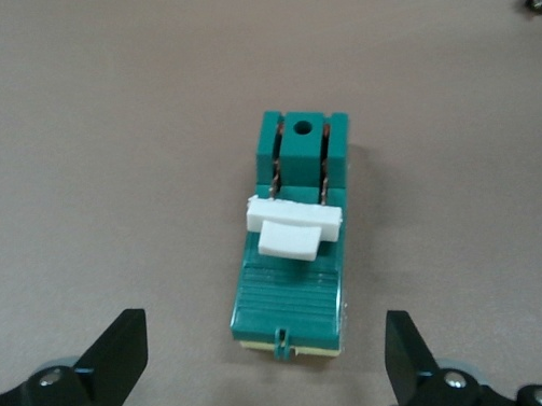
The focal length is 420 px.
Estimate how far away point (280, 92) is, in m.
0.28
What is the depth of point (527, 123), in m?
0.25
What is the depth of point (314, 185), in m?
0.19
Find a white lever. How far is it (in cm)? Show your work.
Pixel: (294, 226)
Edges: (247, 224), (337, 235)
Apparent span = sqrt((337 - 247)^2 + (235 - 224)^2) = 91 px
Real span: about 3.7 cm
Distance = focal length * real span / apparent span = 420 * 3.7 / 91 = 17.1 cm
